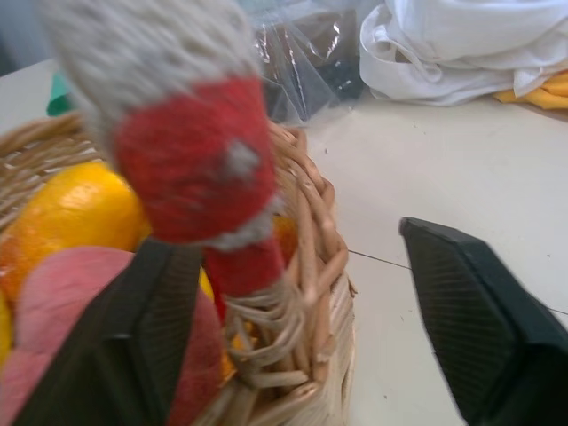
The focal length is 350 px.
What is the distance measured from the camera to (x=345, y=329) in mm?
106

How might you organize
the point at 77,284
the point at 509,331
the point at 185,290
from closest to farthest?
1. the point at 509,331
2. the point at 185,290
3. the point at 77,284

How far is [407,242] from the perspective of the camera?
0.097 m

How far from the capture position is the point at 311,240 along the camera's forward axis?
10.6cm

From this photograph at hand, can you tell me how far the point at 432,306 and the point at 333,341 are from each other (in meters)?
0.026

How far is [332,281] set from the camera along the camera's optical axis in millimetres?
102

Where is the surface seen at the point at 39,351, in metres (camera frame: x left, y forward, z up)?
(0.063, 0.091, -0.036)

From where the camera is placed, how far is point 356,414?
6.17 inches

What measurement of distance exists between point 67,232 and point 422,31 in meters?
0.328

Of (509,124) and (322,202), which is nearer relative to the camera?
(322,202)

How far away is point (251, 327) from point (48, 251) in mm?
121

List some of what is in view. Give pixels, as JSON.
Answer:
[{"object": "handle", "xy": [200, 169]}]

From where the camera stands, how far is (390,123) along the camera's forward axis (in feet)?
1.217

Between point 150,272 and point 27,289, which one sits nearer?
point 150,272

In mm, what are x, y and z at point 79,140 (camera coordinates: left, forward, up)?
(110, 190, 39)

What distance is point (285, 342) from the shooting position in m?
0.074

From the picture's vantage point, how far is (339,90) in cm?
36.5
